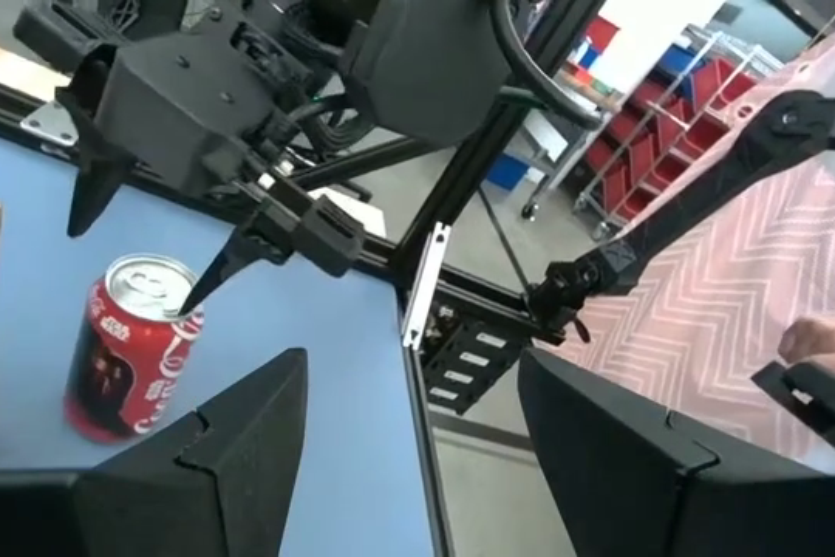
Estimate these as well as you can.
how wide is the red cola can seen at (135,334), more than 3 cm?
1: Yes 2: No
1
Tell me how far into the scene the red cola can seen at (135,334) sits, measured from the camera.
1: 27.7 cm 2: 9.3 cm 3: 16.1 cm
1
